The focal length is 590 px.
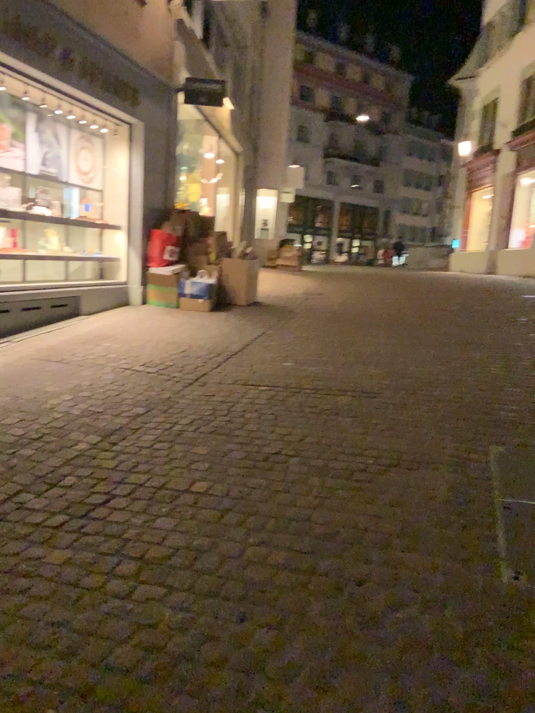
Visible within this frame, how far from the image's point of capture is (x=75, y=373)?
4516mm

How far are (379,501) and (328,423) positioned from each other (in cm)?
100

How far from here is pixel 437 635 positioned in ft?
5.86

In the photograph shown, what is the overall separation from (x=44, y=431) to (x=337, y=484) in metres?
1.76

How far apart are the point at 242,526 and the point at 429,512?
790mm

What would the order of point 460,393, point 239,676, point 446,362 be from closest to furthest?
point 239,676 → point 460,393 → point 446,362

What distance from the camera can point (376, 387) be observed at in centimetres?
427

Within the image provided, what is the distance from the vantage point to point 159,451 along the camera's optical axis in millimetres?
3215

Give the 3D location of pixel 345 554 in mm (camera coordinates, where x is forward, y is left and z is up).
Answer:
(2225, -297, -771)

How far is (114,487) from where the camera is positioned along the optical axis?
9.21 feet

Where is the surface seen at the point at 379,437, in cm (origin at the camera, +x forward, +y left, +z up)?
(335, -63, -50)

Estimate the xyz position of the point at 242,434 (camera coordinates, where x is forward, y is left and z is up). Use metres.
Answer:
(3.43, 0.14, -0.50)

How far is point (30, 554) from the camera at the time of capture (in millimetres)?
2277

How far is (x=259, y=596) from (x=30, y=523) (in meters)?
1.10

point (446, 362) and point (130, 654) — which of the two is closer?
point (130, 654)

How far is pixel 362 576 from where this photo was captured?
2.09 metres

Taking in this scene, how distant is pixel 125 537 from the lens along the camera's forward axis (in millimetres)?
2379

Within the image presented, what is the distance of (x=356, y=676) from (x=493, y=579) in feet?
2.25

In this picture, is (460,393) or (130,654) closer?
(130,654)

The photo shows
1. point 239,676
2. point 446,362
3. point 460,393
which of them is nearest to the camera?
point 239,676

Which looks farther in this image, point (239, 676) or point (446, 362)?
point (446, 362)

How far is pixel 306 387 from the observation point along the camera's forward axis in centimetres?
430

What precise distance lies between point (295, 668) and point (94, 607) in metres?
0.71
